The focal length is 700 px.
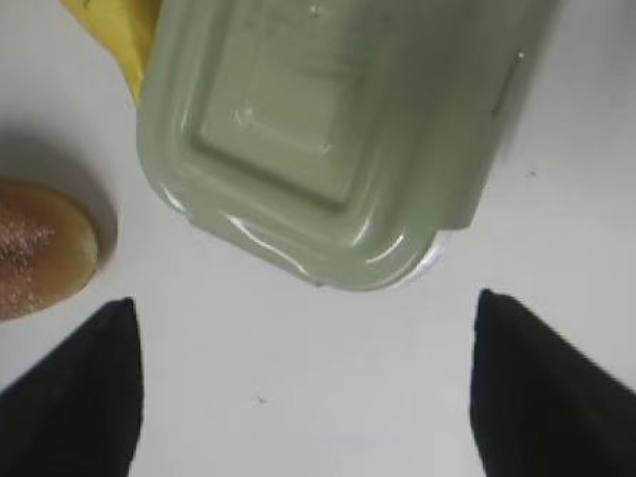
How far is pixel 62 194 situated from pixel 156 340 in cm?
7.4

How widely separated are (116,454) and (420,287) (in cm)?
16.3

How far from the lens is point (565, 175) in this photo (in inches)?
9.07

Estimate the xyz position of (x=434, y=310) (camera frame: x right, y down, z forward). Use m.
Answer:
(0.042, 0.026, 0.255)

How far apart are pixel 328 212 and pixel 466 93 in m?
0.051

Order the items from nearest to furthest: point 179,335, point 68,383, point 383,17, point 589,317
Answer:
point 68,383 → point 383,17 → point 589,317 → point 179,335

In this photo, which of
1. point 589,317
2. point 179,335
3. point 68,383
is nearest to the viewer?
point 68,383

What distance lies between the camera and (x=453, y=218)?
201 millimetres

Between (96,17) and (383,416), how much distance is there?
180 mm

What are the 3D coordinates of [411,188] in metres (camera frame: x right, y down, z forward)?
(0.026, -0.014, 0.195)

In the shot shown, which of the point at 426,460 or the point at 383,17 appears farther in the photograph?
the point at 426,460

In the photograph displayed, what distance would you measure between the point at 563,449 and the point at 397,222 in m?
0.116

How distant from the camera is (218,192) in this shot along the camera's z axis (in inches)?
8.58

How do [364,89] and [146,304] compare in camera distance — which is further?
[146,304]

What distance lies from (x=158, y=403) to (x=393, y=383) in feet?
0.356

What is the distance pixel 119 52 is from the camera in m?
0.248

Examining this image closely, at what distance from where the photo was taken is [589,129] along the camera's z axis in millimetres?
225

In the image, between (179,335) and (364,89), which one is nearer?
(364,89)

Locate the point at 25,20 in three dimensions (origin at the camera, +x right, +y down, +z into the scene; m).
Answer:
(-0.126, -0.094, 0.299)

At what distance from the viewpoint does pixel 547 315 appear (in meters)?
0.241

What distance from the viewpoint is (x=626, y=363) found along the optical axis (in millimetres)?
234

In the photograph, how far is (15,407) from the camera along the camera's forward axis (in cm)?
8.5

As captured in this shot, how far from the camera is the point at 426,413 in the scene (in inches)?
10.39
